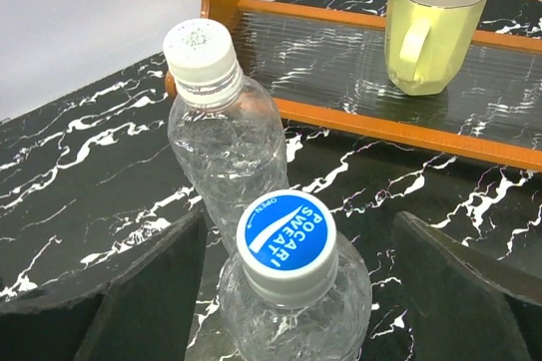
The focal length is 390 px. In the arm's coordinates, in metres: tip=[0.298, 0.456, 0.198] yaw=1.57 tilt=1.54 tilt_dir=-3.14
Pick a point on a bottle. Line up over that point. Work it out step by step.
Bottle: at (227, 137)
Where the gripper would land: (314, 346)
Offset right in the image ≈ -0.036 m
Offset up in the image ≈ 0.058 m
Image right, in the arm's axes = (cos(yaw), sin(yaw)) = (cos(1.57), sin(1.57)) = (0.001, 1.000)
Image up, in the arm's axes = (-sin(yaw), cos(yaw)) = (-1.000, 0.001)
Move = offset right × image right + offset up × image up = -0.036 × (0.001, 1.000) + 0.058 × (-1.000, 0.001) = (-0.058, -0.036) m
Target = tip + move = (0.298, 0.456) + (-0.058, -0.036) = (0.240, 0.420) m
Distance to move = √((-0.058)² + (-0.036)²) = 0.068 m
Already lined up (within 0.02 m)? 0.068 ≥ 0.02, so no
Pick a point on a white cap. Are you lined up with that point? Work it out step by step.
White cap: at (286, 231)
Where the gripper would land: (314, 346)
Offset right in the image ≈ 0.000 m
Offset up in the image ≈ -0.021 m, ignoring height (the point only appears above the landing spot because of the viewpoint)
Image right, in the arm's axes = (cos(yaw), sin(yaw)) = (cos(1.57), sin(1.57)) = (0.001, 1.000)
Image up, in the arm's axes = (-sin(yaw), cos(yaw)) = (-1.000, 0.001)
Move = offset right × image right + offset up × image up = 0.000 × (0.001, 1.000) + (-0.021) × (-1.000, 0.001) = (0.021, 0.000) m
Target = tip + move = (0.298, 0.456) + (0.021, 0.000) = (0.319, 0.456) m
Distance to move = √(0.021² + 0.000²) = 0.021 m
Lined up (within 0.02 m)? 0.021 ≥ 0.02, so no
